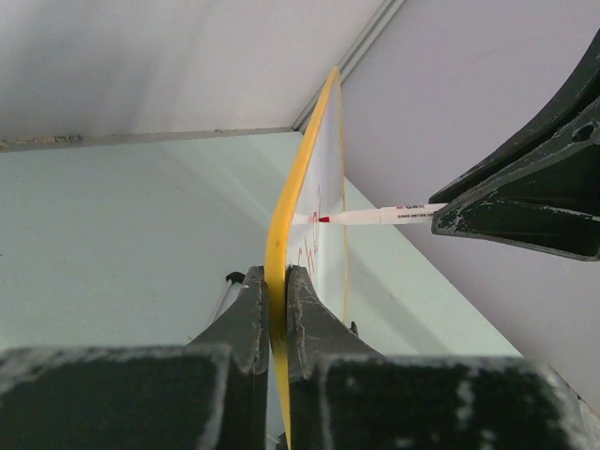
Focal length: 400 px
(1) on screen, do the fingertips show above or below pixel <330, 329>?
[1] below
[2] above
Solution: 2
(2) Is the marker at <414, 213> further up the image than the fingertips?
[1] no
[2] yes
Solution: 2
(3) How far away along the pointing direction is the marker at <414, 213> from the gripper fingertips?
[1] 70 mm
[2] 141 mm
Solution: 1
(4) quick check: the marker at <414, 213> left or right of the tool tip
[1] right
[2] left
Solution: 1
